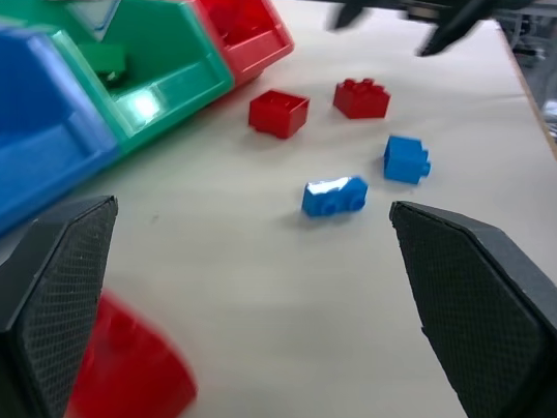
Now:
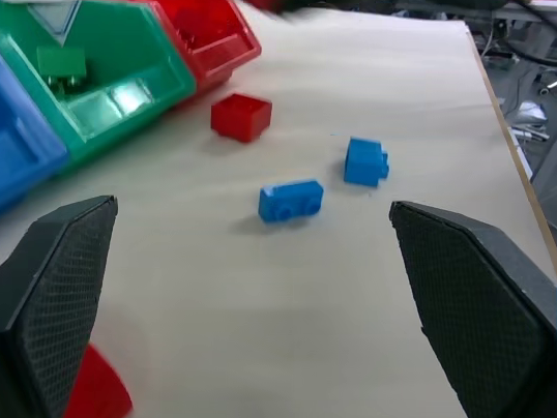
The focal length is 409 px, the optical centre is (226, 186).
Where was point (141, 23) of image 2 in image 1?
[181, 19]
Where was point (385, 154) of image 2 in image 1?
[426, 152]
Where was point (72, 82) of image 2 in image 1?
[112, 77]
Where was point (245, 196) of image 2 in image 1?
[287, 191]
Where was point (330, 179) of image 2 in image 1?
[370, 176]
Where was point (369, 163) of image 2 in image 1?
[410, 161]
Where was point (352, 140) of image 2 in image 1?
[392, 137]
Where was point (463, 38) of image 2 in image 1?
[495, 37]
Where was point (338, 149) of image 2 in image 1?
[376, 146]
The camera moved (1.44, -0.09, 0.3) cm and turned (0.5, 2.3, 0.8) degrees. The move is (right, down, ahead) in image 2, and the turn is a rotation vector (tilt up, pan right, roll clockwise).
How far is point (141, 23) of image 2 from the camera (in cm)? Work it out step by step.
Match in image 1: (181, 19)
Lens distortion: small
Corrected for the turn = (181, 19) rotated by (-0.5, -2.3, -0.8) degrees = (162, 23)
Parallax in x = 162 − 141 = 21 px
Pixels from centre = 162 − 226 = -64 px
Depth = (focal length × move right − pixels from centre × move ahead) ÷ parallax = (409 × 1.44 − (-64) × 0.3) ÷ 21 = (588.96 − (-19.2)) ÷ 21 = 608.16 ÷ 21 = 29.0 cm
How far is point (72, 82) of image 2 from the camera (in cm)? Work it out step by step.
Match in image 1: (112, 77)
Lens distortion: small
Corrected for the turn = (112, 77) rotated by (-0.5, -2.3, -0.8) degrees = (93, 81)
Parallax in x = 93 − 72 = 21 px
Pixels from centre = 93 − 226 = -133 px
Depth = (focal length × move right − pixels from centre × move ahead) ÷ parallax = (409 × 1.44 − (-133) × 0.3) ÷ 21 = (588.96 − (-39.9)) ÷ 21 = 628.86 ÷ 21 = 29.9 cm
